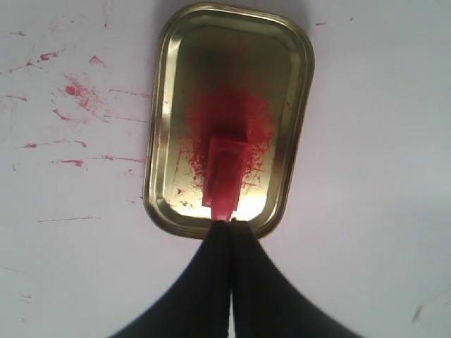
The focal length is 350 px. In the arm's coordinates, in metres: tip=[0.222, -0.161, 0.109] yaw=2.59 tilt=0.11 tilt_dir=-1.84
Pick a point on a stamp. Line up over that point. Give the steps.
Stamp: pixel (225, 176)
Spot straight below the gripper: (231, 178)
Gap right in the picture ≈ -0.003 m
Gap up in the picture ≈ 0.001 m
Picture right, in the arm's axes = (cos(yaw), sin(yaw)) = (cos(2.59), sin(2.59)) = (-0.852, 0.524)
Picture up, in the arm's axes = (-sin(yaw), cos(yaw)) = (-0.524, -0.852)
Move = gap right · picture right + gap up · picture up = -0.003 · (-0.852, 0.524) + 0.001 · (-0.524, -0.852) = (0.002, -0.002) m
New position = tip + move = (0.222, -0.161) + (0.002, -0.002) = (0.224, -0.163) m
Distance to move = √(0.002² + (-0.002)²) = 0.003 m
Lined up to begin with (within 0.02 m)? 0.003 < 0.02, so yes
